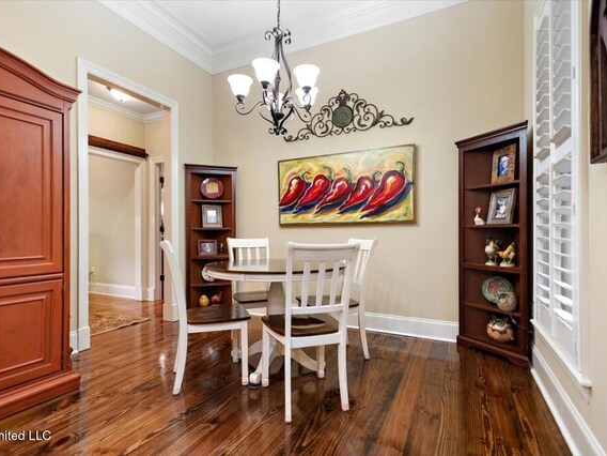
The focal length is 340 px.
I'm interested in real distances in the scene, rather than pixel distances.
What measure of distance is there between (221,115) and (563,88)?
3585 millimetres

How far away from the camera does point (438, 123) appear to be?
3172mm

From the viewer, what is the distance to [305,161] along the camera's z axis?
3786mm

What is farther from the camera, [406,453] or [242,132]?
[242,132]

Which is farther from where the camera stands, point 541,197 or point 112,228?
point 112,228

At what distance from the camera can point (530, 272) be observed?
2.53 metres

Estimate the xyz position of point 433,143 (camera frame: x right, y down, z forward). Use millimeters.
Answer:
(1223, -793, 3195)

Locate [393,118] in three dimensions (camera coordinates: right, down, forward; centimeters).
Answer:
(90, -109, 336)

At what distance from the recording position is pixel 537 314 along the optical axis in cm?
234

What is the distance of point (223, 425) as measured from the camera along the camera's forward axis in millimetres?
1739

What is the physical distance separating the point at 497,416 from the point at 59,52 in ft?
13.1

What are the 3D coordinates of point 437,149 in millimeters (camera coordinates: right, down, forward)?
(1255, -737, 3174)

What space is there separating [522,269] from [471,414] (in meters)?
1.18

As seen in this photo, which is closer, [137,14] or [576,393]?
[576,393]

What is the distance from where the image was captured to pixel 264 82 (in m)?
2.32

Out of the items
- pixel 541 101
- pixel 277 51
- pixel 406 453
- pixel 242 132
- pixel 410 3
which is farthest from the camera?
pixel 242 132

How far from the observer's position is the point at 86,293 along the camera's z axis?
285cm

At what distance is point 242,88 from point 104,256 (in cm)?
432

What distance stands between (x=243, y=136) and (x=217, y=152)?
45 centimetres

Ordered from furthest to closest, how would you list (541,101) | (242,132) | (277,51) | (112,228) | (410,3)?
(112,228), (242,132), (410,3), (277,51), (541,101)

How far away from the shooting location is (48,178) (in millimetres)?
2060

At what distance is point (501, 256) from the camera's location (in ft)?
8.83

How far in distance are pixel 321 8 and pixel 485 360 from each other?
11.8 ft
